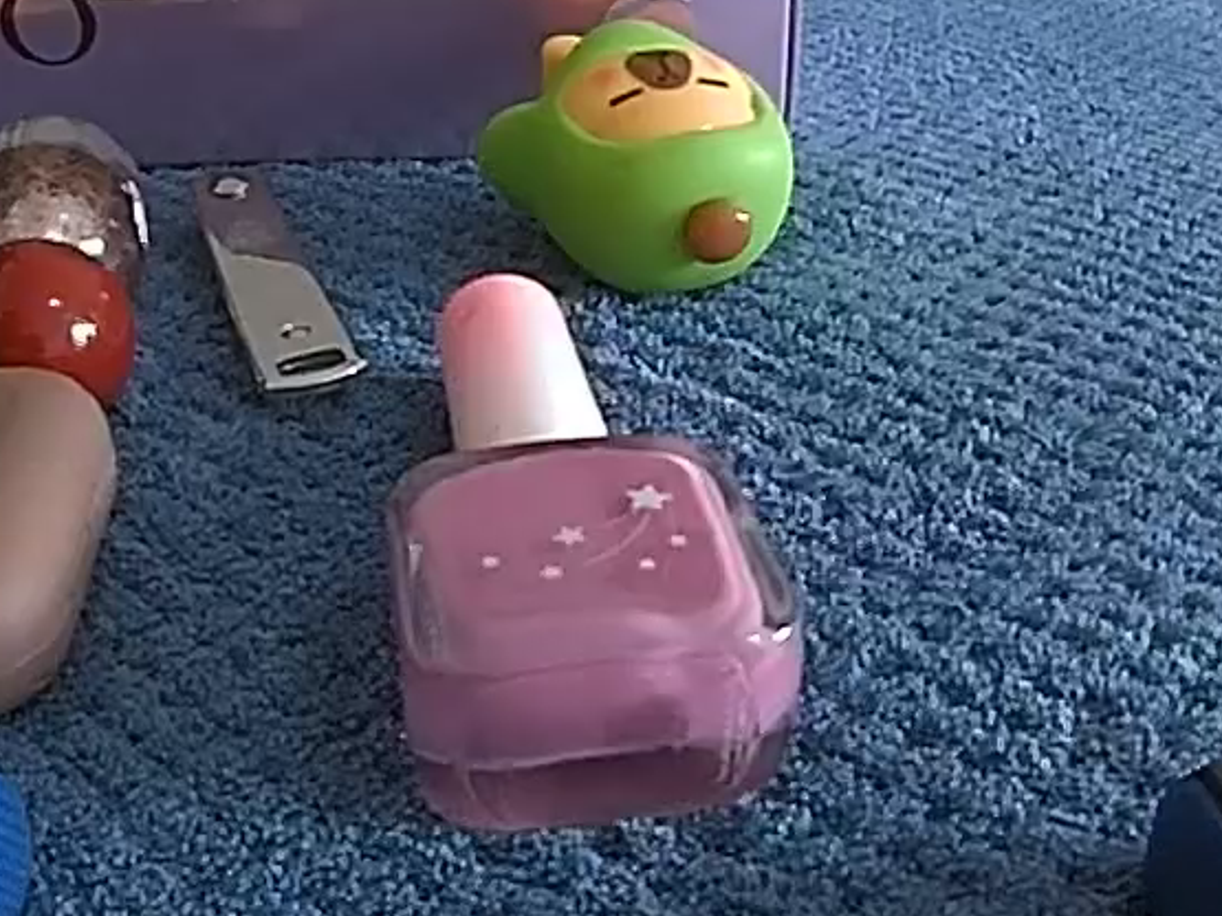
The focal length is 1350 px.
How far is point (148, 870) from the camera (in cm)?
10.9
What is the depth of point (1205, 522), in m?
0.153
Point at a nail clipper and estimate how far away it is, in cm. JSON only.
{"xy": [274, 307], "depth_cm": 18.4}
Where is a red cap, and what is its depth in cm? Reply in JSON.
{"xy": [42, 252], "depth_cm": 16.5}
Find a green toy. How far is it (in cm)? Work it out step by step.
Pixel: (639, 164)
Endpoints: (540, 77), (766, 249)
Apparent size = √((766 - 540)² + (249 - 77)²) = 284 px
Real size ≈ 4.3 cm
Distance = focal length · real size / apparent size = 1350 · 4.3 / 284 = 20.4 cm
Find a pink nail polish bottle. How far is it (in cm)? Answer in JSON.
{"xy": [571, 604], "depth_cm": 11.3}
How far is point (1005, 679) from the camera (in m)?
0.130
